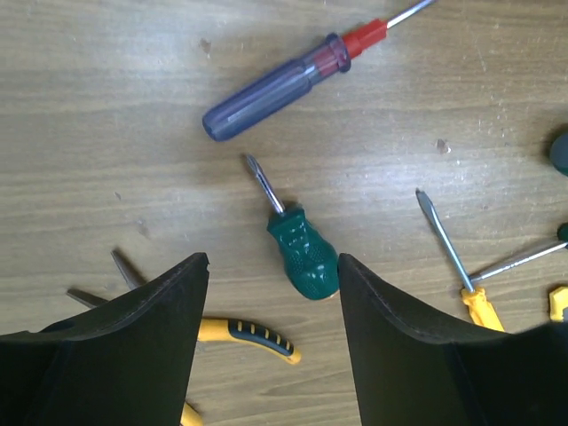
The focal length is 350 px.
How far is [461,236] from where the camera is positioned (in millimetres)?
245

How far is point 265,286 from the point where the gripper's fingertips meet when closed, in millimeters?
96

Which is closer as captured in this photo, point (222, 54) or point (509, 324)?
point (222, 54)

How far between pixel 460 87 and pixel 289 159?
10.9cm

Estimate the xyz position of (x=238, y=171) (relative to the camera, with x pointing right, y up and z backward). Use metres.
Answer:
(-0.028, 0.027, -0.206)

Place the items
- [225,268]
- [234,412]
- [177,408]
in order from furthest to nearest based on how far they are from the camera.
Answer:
[234,412] > [225,268] > [177,408]

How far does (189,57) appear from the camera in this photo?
179 millimetres

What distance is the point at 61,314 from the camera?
229 mm

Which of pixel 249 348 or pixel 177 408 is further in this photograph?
pixel 249 348

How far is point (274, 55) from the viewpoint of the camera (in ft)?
0.603

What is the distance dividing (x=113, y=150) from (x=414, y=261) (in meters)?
0.208

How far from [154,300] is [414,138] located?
0.586ft

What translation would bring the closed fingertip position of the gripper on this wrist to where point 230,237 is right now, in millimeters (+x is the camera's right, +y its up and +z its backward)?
(-29, 6, -73)

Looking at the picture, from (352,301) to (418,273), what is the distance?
0.505 ft

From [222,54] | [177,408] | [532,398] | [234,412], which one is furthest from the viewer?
[234,412]

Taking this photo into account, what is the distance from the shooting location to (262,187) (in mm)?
212

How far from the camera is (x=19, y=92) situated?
0.176 m

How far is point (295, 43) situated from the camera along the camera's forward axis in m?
0.183

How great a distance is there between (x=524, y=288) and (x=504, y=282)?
0.021 metres

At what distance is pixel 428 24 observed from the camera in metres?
0.187

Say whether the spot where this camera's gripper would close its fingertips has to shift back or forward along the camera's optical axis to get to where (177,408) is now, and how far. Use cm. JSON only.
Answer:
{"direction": "back", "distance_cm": 3.9}

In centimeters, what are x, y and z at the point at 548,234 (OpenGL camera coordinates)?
(19.3, -1.3, -25.4)

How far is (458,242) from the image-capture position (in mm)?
246

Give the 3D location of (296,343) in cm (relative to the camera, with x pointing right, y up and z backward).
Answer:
(0.8, -9.6, -26.4)

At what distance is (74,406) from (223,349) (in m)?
0.207

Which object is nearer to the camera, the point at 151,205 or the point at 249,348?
the point at 151,205

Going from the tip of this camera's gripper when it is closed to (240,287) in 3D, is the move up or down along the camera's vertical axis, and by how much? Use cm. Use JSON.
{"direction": "down", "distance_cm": 3.0}
